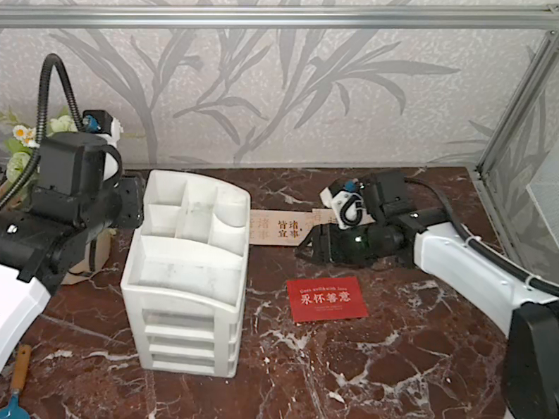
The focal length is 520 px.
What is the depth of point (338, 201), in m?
0.868
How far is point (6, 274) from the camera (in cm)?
46.8
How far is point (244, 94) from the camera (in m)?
1.125
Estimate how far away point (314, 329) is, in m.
0.971
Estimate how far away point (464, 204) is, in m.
1.167
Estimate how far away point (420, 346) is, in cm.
95.0
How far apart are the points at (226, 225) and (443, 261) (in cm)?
34.2
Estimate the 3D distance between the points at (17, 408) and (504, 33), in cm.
113.1
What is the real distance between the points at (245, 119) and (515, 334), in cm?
78.6
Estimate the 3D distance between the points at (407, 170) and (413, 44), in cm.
31.7
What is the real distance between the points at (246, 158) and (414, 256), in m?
0.643
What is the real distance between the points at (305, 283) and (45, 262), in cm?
64.7
